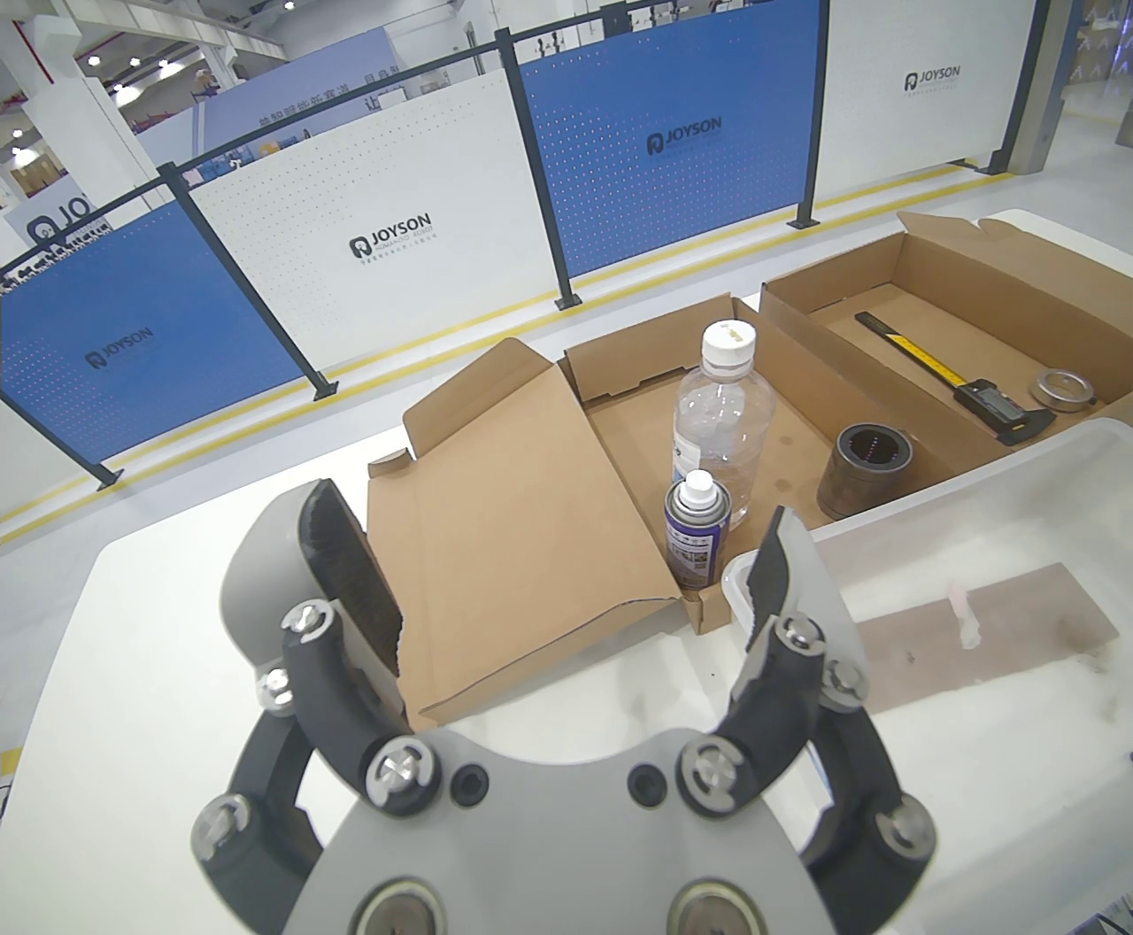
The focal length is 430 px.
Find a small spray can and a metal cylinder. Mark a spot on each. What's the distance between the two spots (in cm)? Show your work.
Small spray can: at (697, 505), depth ~ 27.3 cm
Metal cylinder: at (871, 456), depth ~ 32.6 cm
Gap in the image plane ~ 16.1 cm
Depth gap = 32.6 - 27.3 = 5.3 cm
Distance = sqrt(gap in the image plane**2 + depth gap**2) = sqrt(16.1**2 + 5.3**2) = 16.9 cm
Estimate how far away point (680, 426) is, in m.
0.293
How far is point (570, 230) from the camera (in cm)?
218.0
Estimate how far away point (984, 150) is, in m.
2.274
